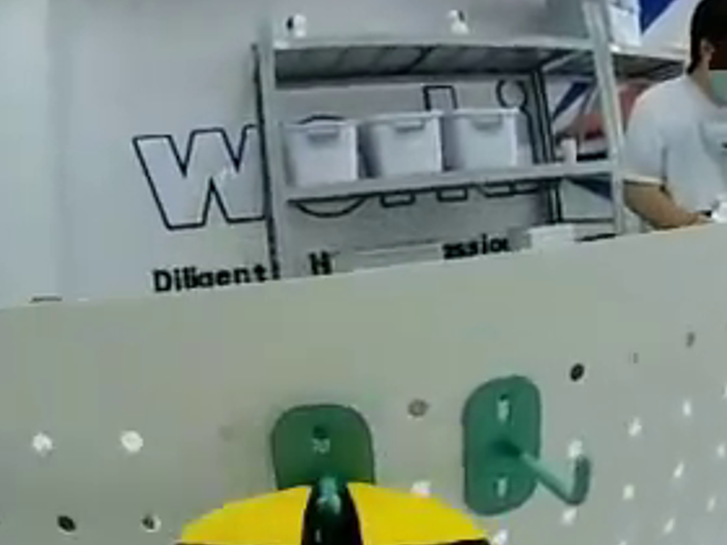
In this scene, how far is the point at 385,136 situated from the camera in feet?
6.731

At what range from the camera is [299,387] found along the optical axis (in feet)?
0.454

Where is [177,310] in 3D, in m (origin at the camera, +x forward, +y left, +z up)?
(0.130, 0.045, -0.010)

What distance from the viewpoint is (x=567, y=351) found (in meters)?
0.155

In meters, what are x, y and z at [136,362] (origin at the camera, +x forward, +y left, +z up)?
(0.129, 0.057, -0.023)

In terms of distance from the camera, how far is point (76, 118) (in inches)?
88.71

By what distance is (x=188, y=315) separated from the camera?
13.1 cm

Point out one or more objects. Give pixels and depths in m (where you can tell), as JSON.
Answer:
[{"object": "shelf", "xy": [421, 185]}, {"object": "person", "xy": [725, 128]}, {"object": "green hook", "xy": [323, 445], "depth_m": 0.130}]

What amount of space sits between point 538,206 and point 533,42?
2.975 ft

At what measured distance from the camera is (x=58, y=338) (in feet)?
0.405

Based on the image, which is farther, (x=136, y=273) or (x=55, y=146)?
(x=136, y=273)

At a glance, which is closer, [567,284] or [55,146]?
[567,284]

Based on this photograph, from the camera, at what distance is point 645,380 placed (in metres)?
0.164

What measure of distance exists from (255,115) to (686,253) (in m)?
2.490

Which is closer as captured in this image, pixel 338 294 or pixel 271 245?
pixel 338 294

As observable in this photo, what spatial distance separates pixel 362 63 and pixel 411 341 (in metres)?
2.308

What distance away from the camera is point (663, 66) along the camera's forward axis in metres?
2.494

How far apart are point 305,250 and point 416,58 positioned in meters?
1.012
